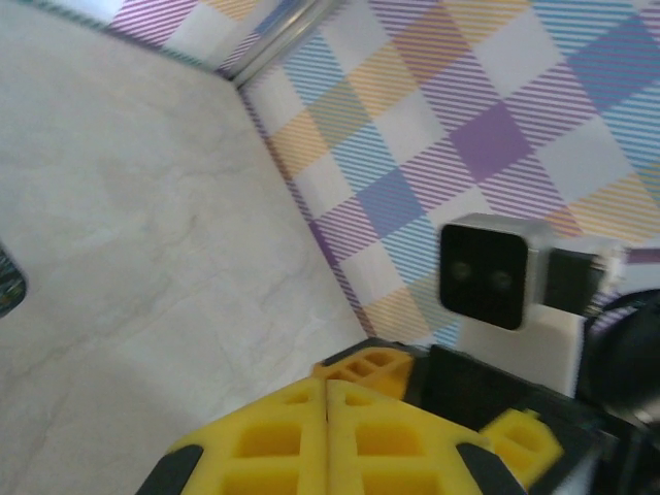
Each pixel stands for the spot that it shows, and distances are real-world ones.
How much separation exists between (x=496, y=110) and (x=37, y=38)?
1.849 feet

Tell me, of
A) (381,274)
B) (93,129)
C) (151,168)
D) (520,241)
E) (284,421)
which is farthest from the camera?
(381,274)

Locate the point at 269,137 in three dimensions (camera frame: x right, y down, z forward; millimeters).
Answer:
(-99, -203, 739)

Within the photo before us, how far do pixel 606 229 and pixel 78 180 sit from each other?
0.634 meters

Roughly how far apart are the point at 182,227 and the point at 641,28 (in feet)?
1.997

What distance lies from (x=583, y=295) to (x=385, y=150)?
1.772 feet

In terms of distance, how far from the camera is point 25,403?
0.797 ft

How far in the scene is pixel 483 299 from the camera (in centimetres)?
16.8

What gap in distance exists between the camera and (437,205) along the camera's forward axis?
2.092 feet

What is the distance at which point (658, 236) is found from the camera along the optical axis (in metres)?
0.529

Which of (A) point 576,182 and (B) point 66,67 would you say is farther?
(A) point 576,182

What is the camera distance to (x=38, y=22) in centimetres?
40.2

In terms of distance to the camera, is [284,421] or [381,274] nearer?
[284,421]

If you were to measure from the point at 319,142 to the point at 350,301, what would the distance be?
28.3 centimetres

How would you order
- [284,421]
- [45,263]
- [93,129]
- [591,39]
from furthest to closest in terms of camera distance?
[591,39] → [93,129] → [45,263] → [284,421]

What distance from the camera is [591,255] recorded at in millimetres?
150

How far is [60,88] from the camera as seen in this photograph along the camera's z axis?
38.2cm

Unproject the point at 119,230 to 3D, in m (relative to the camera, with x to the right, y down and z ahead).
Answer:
(-0.183, -0.016, 0.359)

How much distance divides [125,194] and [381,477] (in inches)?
15.41

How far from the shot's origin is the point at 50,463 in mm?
239

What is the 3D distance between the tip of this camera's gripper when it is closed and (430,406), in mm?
103

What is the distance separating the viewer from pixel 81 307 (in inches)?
11.76

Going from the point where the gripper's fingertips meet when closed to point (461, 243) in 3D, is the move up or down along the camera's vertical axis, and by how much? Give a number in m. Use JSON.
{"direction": "up", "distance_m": 0.037}

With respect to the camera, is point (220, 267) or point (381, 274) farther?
point (381, 274)

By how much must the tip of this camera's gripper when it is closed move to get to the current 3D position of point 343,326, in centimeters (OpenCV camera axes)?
(2.9, 8.0, 51.0)

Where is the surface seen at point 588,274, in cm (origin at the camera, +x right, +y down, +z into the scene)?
(9.7, 1.0, 14.7)

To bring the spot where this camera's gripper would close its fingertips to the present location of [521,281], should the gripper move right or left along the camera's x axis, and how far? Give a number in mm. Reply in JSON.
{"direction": "right", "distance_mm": 75}
